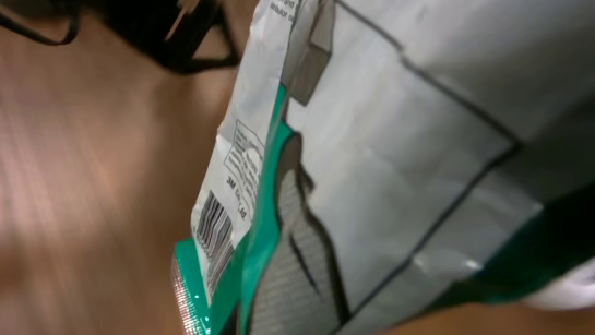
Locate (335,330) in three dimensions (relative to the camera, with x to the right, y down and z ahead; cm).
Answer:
(0.7, 2.8, 6.3)

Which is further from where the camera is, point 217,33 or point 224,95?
point 224,95

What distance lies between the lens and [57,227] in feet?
1.195

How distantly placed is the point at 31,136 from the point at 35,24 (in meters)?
0.149

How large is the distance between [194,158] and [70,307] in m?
0.194

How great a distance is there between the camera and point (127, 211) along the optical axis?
37.2cm

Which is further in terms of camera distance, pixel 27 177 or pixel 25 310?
pixel 27 177

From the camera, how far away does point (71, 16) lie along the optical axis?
422mm

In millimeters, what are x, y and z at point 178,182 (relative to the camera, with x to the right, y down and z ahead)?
(-130, 17, 381)

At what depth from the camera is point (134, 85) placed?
1.329 feet

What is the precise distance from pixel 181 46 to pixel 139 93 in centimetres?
18.6

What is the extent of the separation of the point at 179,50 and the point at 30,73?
0.284 m

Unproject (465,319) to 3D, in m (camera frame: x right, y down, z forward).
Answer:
(0.167, 0.151, 0.363)

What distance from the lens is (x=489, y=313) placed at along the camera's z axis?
366mm

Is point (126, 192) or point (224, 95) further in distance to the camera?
point (224, 95)

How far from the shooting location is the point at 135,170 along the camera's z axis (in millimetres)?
382

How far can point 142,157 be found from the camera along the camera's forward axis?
0.386 meters

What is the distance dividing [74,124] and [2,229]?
0.133 metres

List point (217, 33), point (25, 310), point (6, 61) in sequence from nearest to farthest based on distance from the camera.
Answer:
point (217, 33) → point (25, 310) → point (6, 61)

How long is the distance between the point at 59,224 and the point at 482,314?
447 mm

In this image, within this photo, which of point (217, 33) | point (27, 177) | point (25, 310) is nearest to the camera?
point (217, 33)

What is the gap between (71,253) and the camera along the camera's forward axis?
1.178 feet

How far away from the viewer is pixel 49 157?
15.01 inches
